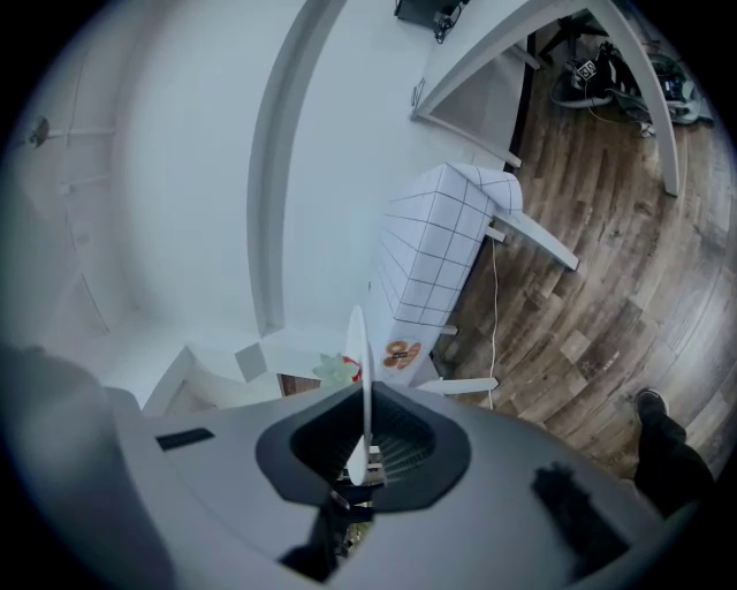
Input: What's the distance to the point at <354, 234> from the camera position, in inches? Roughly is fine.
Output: 39 in
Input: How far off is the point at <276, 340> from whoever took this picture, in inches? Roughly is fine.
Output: 47 in
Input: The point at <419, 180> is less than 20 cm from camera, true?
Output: nope
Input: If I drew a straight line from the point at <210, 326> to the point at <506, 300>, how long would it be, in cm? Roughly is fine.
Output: 207 cm
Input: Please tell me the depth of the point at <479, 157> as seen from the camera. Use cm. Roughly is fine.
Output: 77 cm
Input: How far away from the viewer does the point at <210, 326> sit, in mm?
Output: 1089 mm
